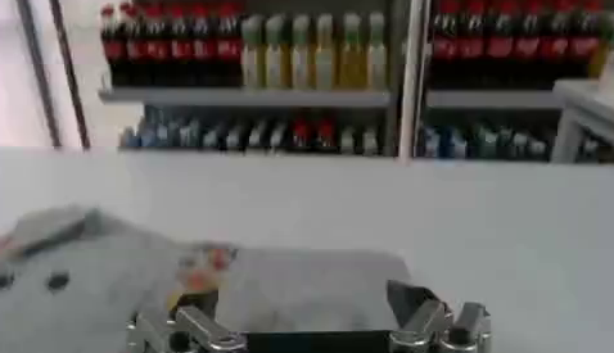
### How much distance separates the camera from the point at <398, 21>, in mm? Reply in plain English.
Looking through the camera, the point at <398, 21> is about 1131 millimetres away.

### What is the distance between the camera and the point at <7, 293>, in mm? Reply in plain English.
The point at <7, 293> is at a depth of 286 millimetres.

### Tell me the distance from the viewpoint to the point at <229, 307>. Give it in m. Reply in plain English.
The range from the camera to the point at <229, 307> is 0.274 metres.

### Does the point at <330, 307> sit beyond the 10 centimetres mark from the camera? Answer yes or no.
yes

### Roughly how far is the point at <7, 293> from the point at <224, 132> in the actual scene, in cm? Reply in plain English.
The distance separating the point at <7, 293> and the point at <224, 132> is roughly 115.8 centimetres.

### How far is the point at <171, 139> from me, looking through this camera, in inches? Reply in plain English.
From the viewpoint of this photo, the point at <171, 139> is 53.7 inches away.

